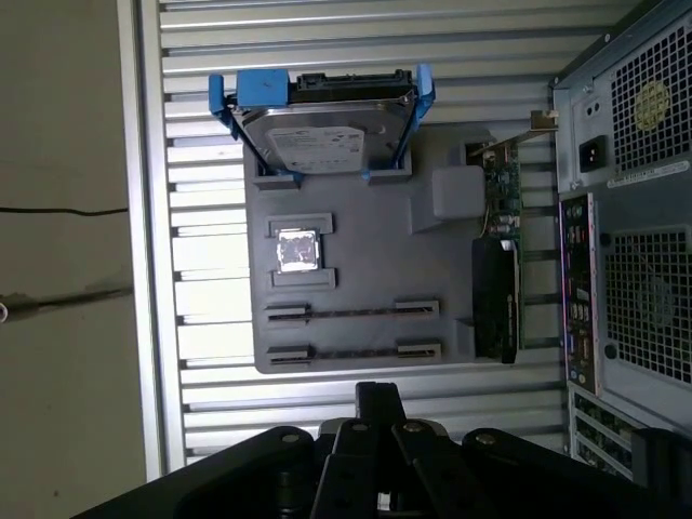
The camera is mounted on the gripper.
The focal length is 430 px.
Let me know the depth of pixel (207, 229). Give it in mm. Approx. 378 millimetres
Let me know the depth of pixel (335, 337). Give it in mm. Approx. 373 millimetres
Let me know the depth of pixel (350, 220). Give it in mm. Approx. 369 millimetres
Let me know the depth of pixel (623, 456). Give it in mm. Approx. 299 millimetres
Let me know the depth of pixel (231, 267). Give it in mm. Approx. 379 millimetres
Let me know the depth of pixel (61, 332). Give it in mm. Approx. 1163 millimetres
